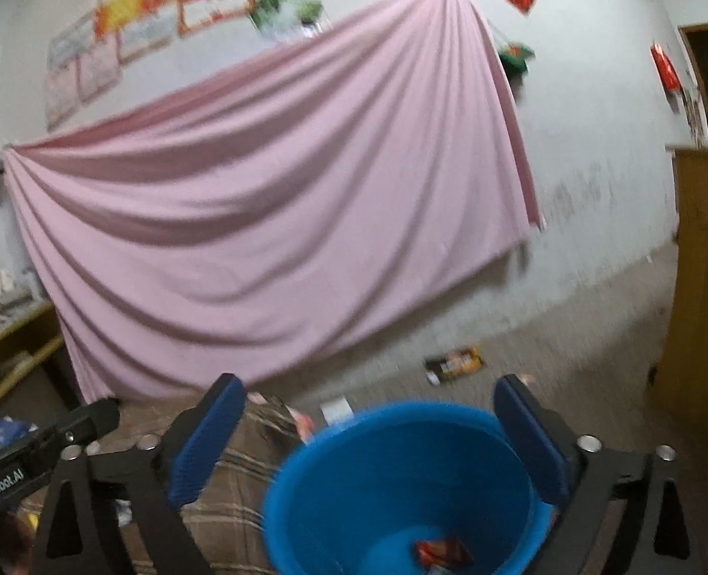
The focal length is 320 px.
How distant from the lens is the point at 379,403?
1036mm

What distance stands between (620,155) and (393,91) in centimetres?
129.4

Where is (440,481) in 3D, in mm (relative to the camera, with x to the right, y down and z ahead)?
(118, 268, 365)

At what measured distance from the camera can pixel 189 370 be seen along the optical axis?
87.9cm

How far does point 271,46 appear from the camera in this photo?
77.6 cm

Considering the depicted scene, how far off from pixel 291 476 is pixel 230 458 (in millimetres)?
68

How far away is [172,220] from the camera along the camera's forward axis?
812 mm

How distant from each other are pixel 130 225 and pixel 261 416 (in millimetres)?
826

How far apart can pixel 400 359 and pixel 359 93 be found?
3.057ft

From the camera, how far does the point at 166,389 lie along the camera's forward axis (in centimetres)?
87.3

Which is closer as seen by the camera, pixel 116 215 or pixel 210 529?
pixel 210 529

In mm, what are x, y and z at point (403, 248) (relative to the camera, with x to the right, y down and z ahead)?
(150, -120, 949)

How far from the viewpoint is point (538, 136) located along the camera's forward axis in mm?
1004

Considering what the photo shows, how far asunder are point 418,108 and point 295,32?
492mm

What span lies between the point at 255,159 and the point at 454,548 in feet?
3.33

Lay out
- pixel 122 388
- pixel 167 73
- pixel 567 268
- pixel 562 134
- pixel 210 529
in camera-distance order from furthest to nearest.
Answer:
1. pixel 567 268
2. pixel 562 134
3. pixel 122 388
4. pixel 167 73
5. pixel 210 529

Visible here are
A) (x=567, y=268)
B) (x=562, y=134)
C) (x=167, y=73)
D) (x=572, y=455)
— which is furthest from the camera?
(x=567, y=268)

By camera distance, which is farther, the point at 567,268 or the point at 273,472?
the point at 567,268

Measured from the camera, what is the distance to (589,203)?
3.703 feet

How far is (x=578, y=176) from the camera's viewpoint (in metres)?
1.08

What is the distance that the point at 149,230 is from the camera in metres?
0.81

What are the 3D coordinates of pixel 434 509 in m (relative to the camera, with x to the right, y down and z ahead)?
(0.120, 0.341, 0.385)

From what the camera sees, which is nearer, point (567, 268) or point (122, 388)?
point (122, 388)
